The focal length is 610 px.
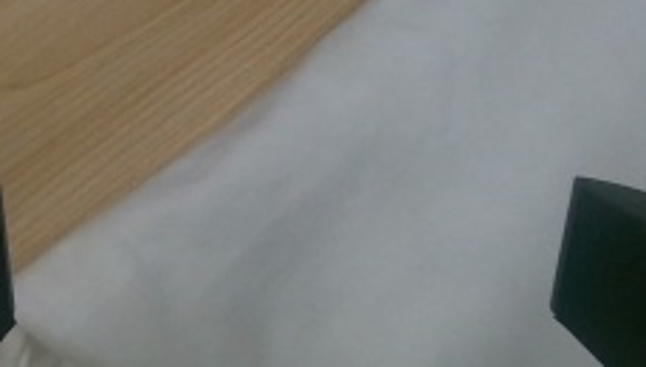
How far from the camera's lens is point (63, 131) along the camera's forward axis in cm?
17.1

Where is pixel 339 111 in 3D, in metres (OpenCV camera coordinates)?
(0.004, -0.021, 0.184)

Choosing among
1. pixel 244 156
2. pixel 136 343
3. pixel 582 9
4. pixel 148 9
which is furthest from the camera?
pixel 582 9

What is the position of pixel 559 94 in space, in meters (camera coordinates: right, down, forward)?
(0.071, -0.028, 0.202)

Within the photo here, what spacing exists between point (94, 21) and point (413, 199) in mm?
114

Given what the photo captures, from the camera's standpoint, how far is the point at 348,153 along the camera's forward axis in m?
0.181

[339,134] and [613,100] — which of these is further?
[613,100]

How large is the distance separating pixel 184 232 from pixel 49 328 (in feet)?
0.141

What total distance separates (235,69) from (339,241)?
6.3 cm

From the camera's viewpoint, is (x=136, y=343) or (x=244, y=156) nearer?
(x=136, y=343)

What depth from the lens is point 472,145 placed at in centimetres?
19.0

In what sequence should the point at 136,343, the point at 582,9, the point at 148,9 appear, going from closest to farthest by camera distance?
the point at 136,343
the point at 148,9
the point at 582,9

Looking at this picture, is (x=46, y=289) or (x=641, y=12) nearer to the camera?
(x=46, y=289)

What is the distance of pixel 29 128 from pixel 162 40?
0.164 ft

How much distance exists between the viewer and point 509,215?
0.182 meters

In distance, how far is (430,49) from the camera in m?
0.199

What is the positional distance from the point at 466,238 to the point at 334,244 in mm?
36

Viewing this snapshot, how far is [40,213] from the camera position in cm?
16.0

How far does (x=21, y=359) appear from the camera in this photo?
0.471ft

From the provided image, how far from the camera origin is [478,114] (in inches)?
7.65

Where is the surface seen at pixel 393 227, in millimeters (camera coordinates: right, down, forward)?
(18, 12, 175)

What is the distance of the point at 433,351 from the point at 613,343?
0.075m

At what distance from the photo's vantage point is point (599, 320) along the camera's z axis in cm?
9.3
